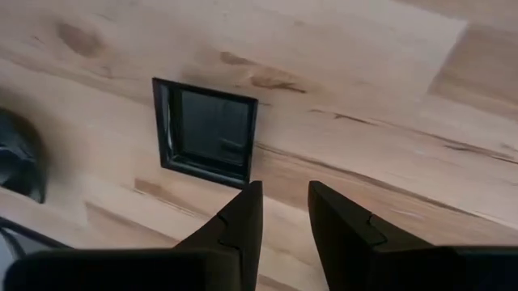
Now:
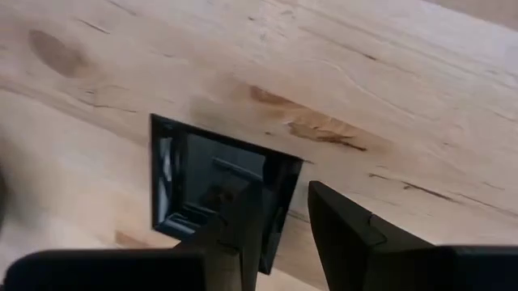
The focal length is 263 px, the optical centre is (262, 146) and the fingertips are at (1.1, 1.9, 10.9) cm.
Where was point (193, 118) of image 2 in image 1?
[183, 78]
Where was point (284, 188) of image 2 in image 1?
[250, 125]
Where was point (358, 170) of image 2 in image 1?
[302, 108]
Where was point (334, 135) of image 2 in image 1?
[282, 83]
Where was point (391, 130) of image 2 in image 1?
[320, 75]
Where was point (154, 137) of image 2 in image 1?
[156, 97]
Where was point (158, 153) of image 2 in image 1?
[160, 109]
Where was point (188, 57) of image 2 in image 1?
[175, 34]
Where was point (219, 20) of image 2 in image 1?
[195, 6]
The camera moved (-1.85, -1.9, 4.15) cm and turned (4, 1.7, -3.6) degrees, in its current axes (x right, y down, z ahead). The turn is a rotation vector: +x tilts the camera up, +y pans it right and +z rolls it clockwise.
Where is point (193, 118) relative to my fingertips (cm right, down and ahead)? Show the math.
In image 1: (183, 78)
Lens distortion: small
With the camera's turn undone = (183, 78) rotated by (-4, -1.7, 3.6) degrees = (180, 92)
Shift in y = 92 - 118 = -26 px
Pixels from centre = 92 - 146 = -54 px
Depth = (focal length * move down - pixels from centre * move ahead) / shift = (263 * (-1.9) - (-54) * 4.15) / (-26) = (-499.7 - (-224.1)) / (-26) = -275.6 / (-26) = 10.6 cm
Right of the camera = (x - centre x) * depth / focal length = (193 - 262) * 10.6 / 263 = -2.8 cm
Down from the camera = (y - centre y) * depth / focal length = (118 - 146) * 10.6 / 263 = -1.1 cm
From the fingertips = (right, down, depth) - fingertips = (-2.8, -1.1, 10.6) - (1.1, 1.9, 10.9) = (-3.9, -3.0, -0.3) cm
Between the fingers? no
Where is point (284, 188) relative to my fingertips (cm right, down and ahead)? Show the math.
In image 1: (250, 125)
Lens distortion: small
With the camera's turn undone = (250, 125) rotated by (-4, -1.7, 3.6) degrees = (243, 142)
Shift in y = 142 - 188 = -46 px
Pixels from centre = 142 - 146 = -4 px
Depth = (focal length * move down - pixels from centre * move ahead) / shift = (263 * (-1.9) - (-4) * 4.15) / (-46) = (-499.7 - (-16.6)) / (-46) = -483.1 / (-46) = 10.5 cm
Right of the camera = (x - centre x) * depth / focal length = (284 - 262) * 10.5 / 263 = 0.9 cm
Down from the camera = (y - centre y) * depth / focal length = (188 - 146) * 10.5 / 263 = 1.7 cm
From the fingertips = (right, down, depth) - fingertips = (0.9, 1.7, 10.5) - (1.1, 1.9, 10.9) = (-0.2, -0.2, -0.4) cm
Between the fingers? yes
